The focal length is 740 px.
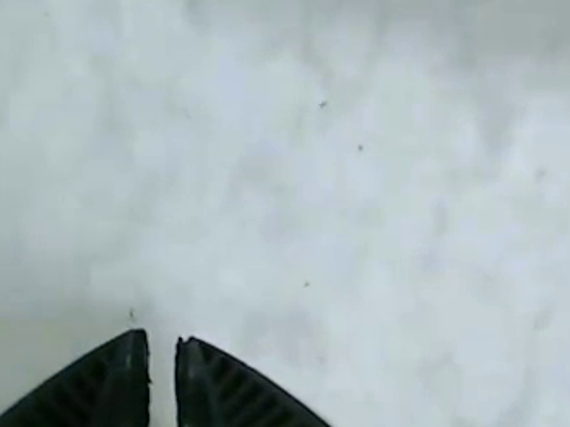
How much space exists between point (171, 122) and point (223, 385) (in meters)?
0.056

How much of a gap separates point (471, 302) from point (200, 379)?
57mm

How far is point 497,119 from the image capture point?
15.1 centimetres

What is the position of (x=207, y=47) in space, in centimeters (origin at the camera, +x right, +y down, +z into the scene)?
(-1.6, -3.3, 14.8)

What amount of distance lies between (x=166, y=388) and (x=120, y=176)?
0.139ft

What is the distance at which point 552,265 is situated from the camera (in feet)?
0.485

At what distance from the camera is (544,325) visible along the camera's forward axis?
14.6 cm

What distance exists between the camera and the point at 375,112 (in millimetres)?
150

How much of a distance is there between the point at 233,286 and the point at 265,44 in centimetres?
4.9

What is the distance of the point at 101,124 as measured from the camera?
5.67 inches

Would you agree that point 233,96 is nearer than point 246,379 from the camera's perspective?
No

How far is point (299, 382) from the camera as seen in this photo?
14.0 centimetres

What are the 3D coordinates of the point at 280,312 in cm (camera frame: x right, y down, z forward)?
(-0.1, 1.9, 14.1)

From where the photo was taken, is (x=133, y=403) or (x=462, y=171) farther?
(x=462, y=171)

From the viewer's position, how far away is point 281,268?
0.143 m

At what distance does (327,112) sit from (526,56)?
1.58 inches

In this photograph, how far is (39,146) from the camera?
0.466ft

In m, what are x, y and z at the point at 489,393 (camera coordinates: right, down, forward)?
(0.038, 0.034, 0.143)

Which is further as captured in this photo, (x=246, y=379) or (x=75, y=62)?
(x=75, y=62)

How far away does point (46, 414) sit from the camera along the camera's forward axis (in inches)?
4.09

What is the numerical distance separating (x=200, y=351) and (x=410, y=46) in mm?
74
